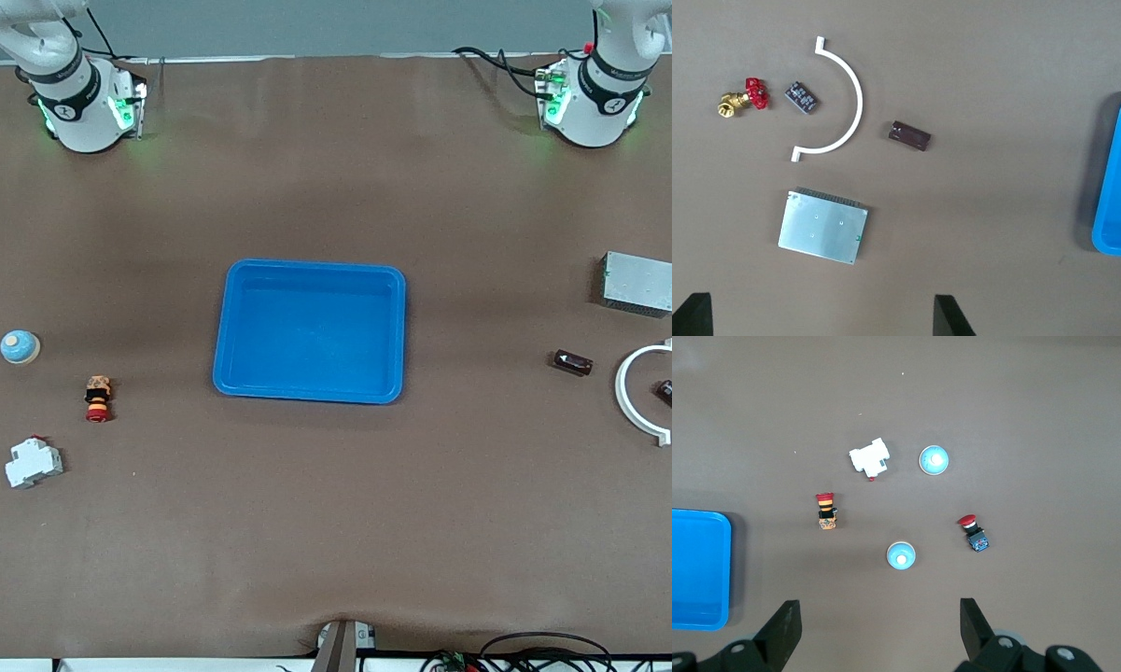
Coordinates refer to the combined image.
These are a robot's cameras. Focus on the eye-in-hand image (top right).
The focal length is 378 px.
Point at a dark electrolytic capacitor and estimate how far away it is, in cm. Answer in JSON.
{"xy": [802, 97], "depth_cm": 58.0}
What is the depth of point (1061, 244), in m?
0.634
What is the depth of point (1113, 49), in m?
0.565
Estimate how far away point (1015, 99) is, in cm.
58.8
